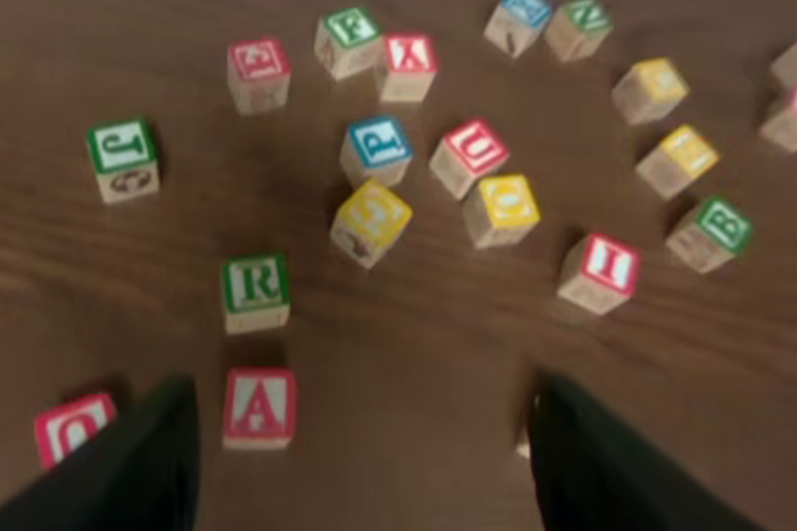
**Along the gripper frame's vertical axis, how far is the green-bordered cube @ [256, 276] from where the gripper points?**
down: 109 millimetres

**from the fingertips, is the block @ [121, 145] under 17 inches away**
yes

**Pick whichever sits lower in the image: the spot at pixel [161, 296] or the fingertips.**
the fingertips

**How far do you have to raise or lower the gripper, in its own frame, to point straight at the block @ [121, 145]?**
down: 60 millimetres

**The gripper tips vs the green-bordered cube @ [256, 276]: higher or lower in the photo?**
lower

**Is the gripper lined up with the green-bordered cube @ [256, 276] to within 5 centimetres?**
no

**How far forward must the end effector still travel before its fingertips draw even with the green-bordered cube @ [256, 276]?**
190 millimetres

